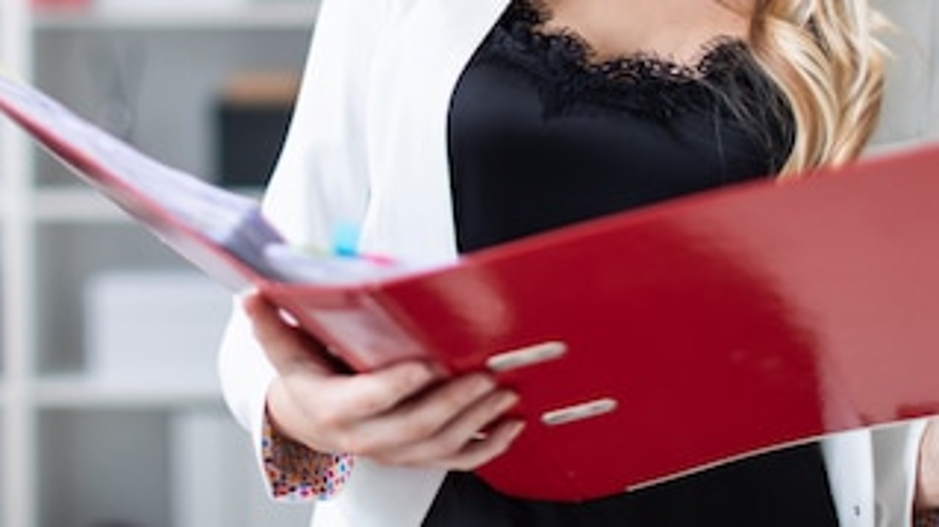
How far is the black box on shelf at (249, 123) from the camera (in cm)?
403.9
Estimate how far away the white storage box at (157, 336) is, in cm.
405.5
